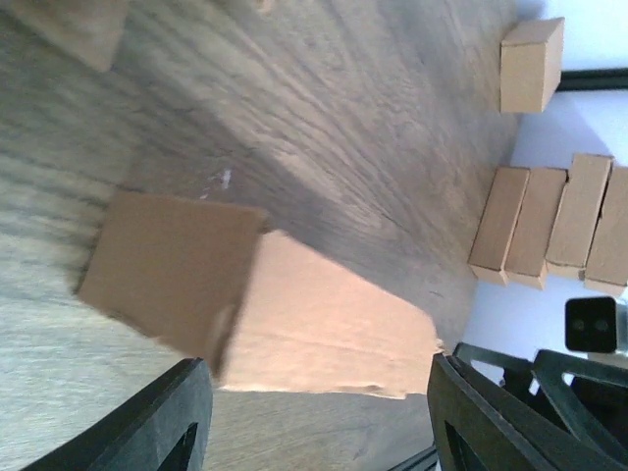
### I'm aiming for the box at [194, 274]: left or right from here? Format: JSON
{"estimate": "left"}

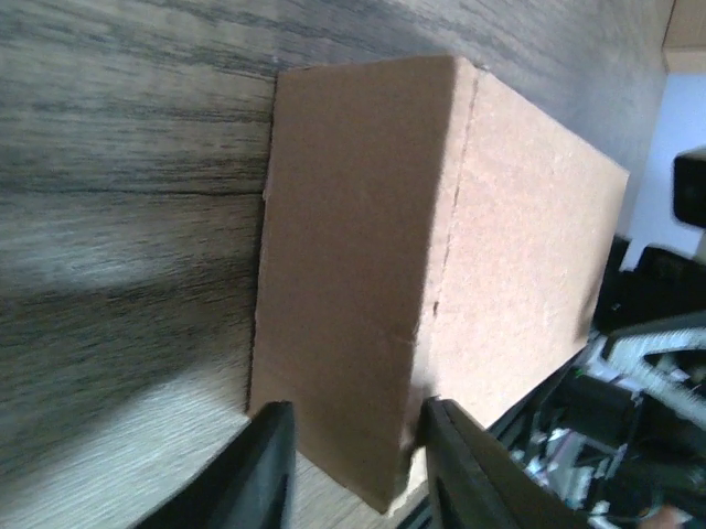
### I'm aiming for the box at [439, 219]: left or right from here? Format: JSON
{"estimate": "right"}

